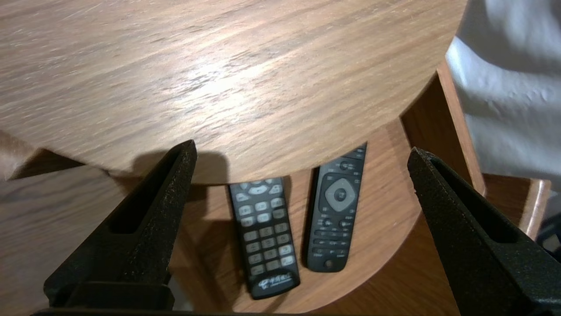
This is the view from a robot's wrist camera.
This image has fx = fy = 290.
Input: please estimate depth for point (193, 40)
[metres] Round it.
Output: Close to 0.16 metres.
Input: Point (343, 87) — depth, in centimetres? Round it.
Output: 19 centimetres.
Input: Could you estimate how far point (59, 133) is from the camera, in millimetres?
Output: Maybe 135 millimetres.
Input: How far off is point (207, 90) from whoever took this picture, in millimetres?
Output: Approximately 161 millimetres.
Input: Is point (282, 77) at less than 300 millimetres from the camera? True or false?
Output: True.
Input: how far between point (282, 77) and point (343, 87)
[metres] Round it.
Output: It's about 0.04 metres.
